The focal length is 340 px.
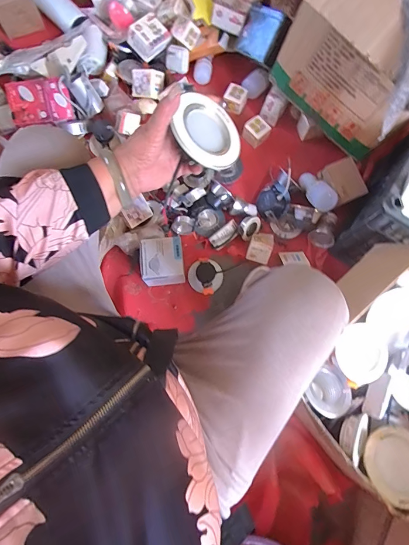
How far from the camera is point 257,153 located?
1030mm

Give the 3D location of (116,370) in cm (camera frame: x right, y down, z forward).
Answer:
(-7.0, 7.8, 27.3)

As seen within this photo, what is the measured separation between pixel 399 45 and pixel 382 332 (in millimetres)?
522

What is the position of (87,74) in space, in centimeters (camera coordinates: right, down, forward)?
(-33.5, -56.9, 99.5)

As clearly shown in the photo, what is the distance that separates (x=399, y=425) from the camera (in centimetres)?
60.2

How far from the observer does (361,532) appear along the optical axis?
0.70 metres

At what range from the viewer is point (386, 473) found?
0.56 meters

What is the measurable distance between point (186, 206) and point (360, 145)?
0.45 m

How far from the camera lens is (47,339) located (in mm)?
260

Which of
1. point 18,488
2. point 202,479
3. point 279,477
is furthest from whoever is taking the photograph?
point 279,477

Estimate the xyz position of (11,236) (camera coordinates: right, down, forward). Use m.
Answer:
(-0.202, -0.037, 0.363)

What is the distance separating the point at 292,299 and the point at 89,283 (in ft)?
0.92

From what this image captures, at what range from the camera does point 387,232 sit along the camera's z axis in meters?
0.71

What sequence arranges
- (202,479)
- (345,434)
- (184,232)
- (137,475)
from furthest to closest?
(184,232) > (345,434) > (202,479) > (137,475)

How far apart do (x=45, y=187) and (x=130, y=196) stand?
9.8 cm

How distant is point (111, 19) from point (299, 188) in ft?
2.24

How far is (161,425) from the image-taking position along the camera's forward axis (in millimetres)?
266

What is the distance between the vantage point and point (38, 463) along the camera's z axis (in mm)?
201

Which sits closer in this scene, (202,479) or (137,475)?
(137,475)

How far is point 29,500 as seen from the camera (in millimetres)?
182

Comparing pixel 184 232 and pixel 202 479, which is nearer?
pixel 202 479

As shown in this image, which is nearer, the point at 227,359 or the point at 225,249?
the point at 227,359

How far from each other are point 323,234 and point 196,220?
328mm
